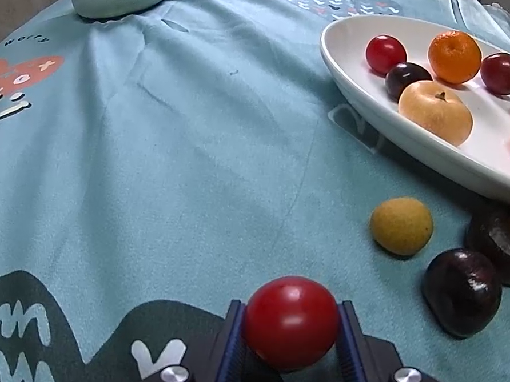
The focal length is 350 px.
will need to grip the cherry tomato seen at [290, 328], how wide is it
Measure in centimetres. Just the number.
3.0
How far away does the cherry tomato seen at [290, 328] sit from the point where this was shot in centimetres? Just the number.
10.2
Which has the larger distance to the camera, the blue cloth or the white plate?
white plate
